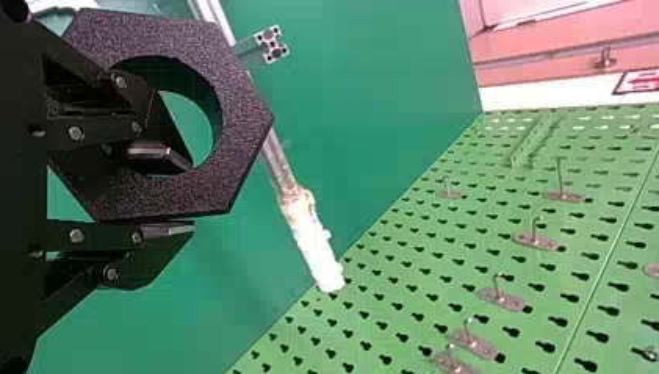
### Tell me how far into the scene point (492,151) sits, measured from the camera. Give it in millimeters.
971 mm.

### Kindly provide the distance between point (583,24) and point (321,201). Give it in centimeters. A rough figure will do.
189 cm.

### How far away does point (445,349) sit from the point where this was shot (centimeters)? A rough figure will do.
55 cm.

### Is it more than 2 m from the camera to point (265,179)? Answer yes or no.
No.

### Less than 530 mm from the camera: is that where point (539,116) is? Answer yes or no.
No.

